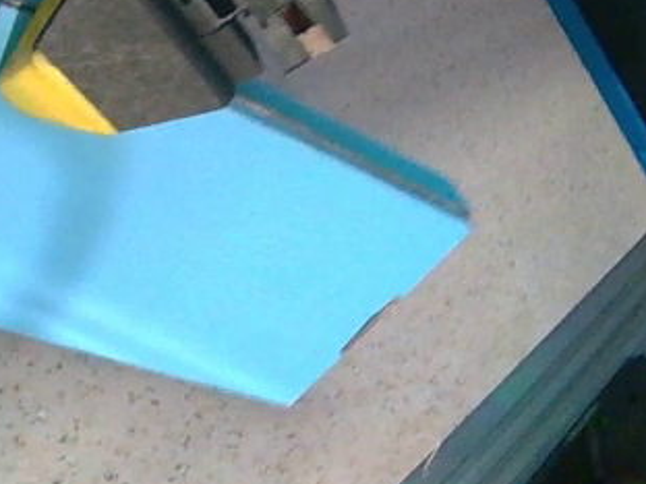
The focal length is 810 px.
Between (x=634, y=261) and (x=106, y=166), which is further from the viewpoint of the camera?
(x=634, y=261)

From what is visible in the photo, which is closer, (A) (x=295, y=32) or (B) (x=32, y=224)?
(A) (x=295, y=32)

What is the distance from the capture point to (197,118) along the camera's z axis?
25.9 cm

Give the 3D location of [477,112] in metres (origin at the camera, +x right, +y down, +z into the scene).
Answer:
(0.109, -0.093, 0.587)

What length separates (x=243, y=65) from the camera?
229mm

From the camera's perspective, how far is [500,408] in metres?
0.503

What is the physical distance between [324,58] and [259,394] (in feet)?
0.756

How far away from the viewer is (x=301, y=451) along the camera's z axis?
39.9 centimetres

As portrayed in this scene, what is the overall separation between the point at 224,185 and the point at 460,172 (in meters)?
0.301

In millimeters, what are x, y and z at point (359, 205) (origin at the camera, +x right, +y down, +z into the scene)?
(13, -14, 300)

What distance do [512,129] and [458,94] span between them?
5.6 cm

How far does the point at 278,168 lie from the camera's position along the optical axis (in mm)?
280

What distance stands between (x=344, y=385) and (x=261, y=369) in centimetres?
8.8

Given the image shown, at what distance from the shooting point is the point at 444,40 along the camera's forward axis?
592mm

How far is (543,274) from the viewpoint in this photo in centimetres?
57.3

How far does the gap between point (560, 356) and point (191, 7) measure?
1.372 ft

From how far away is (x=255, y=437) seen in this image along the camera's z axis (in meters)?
0.385

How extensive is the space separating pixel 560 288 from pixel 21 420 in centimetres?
39.0

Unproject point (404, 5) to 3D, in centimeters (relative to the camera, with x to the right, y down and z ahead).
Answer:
(5.7, -16.9, 57.6)

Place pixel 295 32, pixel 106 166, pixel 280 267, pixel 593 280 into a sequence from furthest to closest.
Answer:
pixel 593 280 > pixel 280 267 > pixel 106 166 > pixel 295 32

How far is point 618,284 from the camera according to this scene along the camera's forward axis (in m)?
0.637

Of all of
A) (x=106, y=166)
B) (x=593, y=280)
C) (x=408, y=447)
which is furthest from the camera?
(x=593, y=280)

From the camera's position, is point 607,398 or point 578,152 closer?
point 607,398
